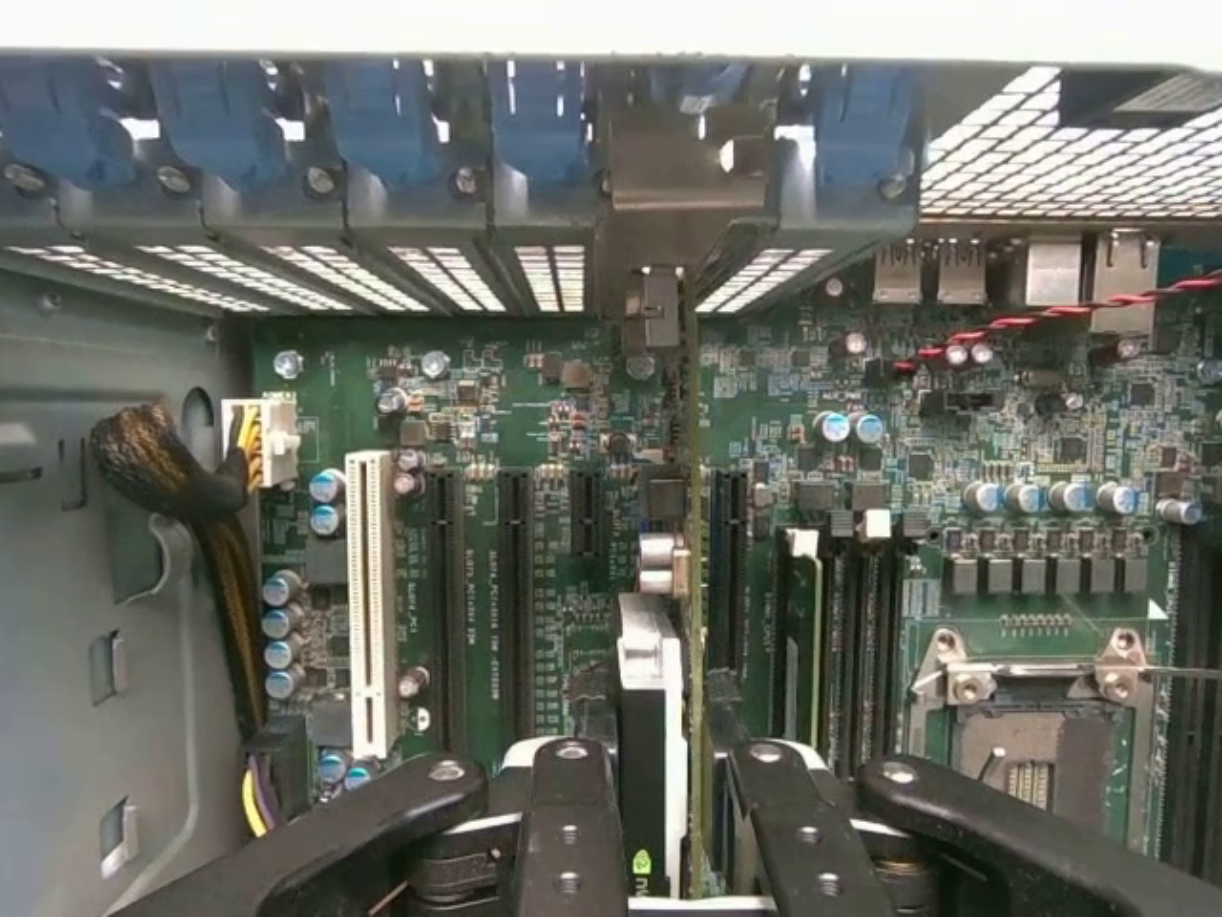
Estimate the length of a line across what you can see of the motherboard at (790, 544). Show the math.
True span ≈ 27.6 cm
Edge pixels: (262, 511), (1182, 570)
Span in pixels = √((1182 - 262)² + (570 - 511)²) = 922 px
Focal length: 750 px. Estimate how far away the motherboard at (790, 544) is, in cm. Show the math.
Depth = focal length · true span / span in pixels = 750 · 27.6 / 922 = 22.5 cm
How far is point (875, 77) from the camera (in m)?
0.091
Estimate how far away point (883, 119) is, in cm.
9.4
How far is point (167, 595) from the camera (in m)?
0.183
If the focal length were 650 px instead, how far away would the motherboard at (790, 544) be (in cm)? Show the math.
Depth = focal length · true span / span in pixels = 650 · 27.6 / 922 = 19.5 cm
